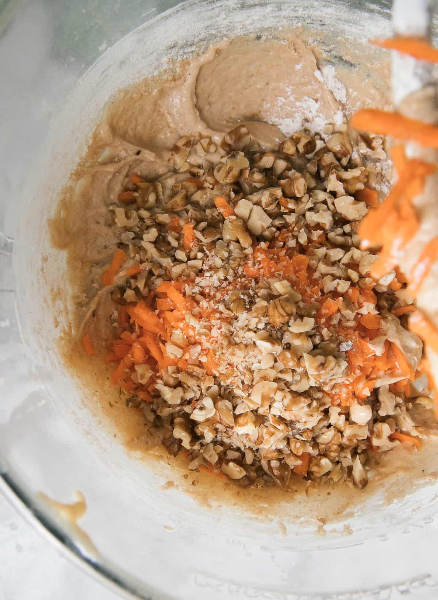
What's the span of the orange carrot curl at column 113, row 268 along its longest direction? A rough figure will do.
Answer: 15 millimetres.
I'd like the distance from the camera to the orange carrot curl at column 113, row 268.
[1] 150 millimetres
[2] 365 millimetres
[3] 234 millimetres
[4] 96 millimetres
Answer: 3
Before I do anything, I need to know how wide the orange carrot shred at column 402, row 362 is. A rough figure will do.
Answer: 4 millimetres.
